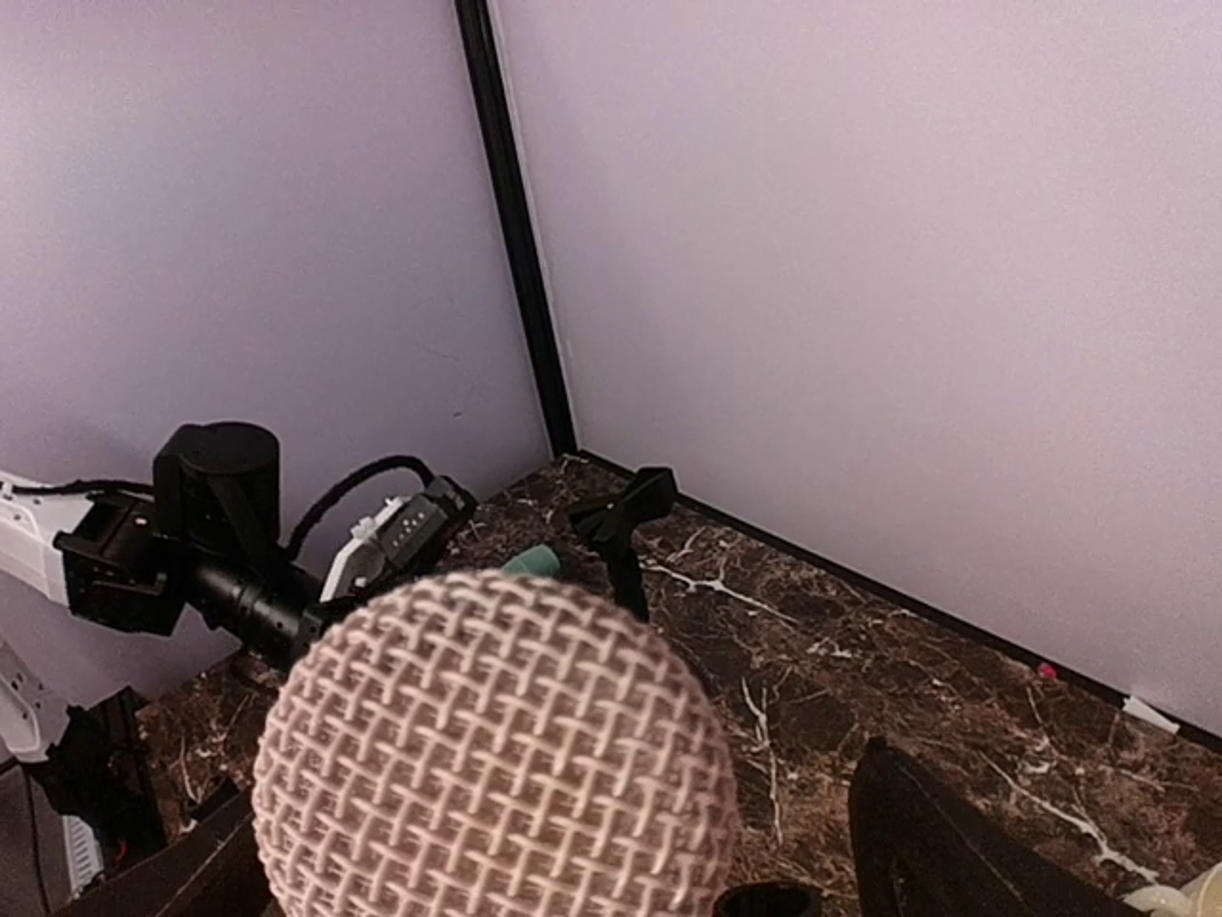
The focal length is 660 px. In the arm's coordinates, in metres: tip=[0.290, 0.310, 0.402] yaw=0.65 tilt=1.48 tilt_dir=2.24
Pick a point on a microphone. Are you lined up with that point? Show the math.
Microphone: pixel (489, 744)
Where the gripper would land if lowered straight down: (596, 791)
Error right in the image ≈ -0.007 m
Error up in the image ≈ -0.014 m, after correcting for the viewing angle (in raw pixels, the point is above the landing spot)
Image right, in the arm's axes = (cos(yaw), sin(yaw)) = (cos(0.65), sin(0.65)) = (0.796, 0.605)
Image up, in the arm's axes = (-sin(yaw), cos(yaw)) = (-0.605, 0.796)
Move = error right × image right + error up × image up = -0.007 × (0.796, 0.605) + (-0.014) × (-0.605, 0.796) = (0.003, -0.015) m
Goal = tip + move = (0.290, 0.310) + (0.003, -0.015) = (0.293, 0.295) m
Distance to move = √(0.003² + (-0.015)²) = 0.015 m
Lined up (within 0.02 m)? 0.015 < 0.02, so yes
